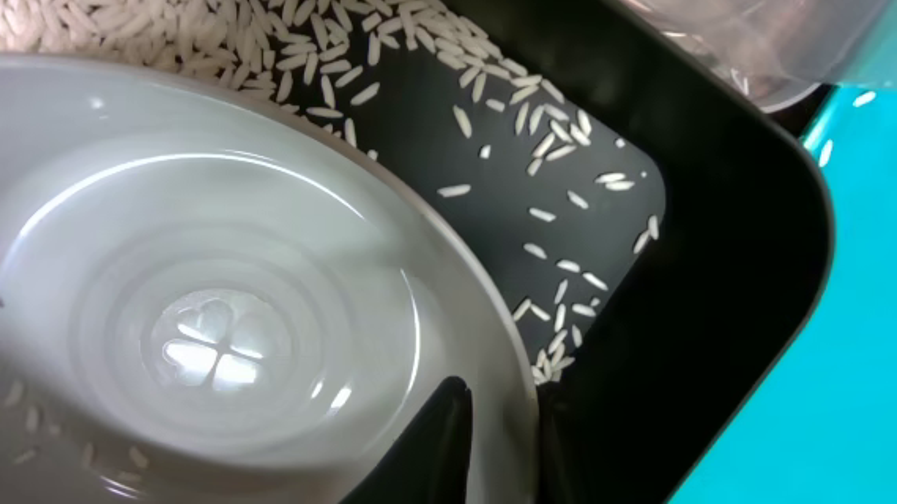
Prompt: After going 40 millimeters forward, am I still short of the shallow black rectangular tray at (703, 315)?
Response: No

Prompt: The white bowl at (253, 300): nearer than 110 millimeters to the end effector's fingertips?
Response: Yes

Prompt: Looking at the image, how far left or right of the fingertips is the shallow black rectangular tray?
Response: Right 43 millimeters

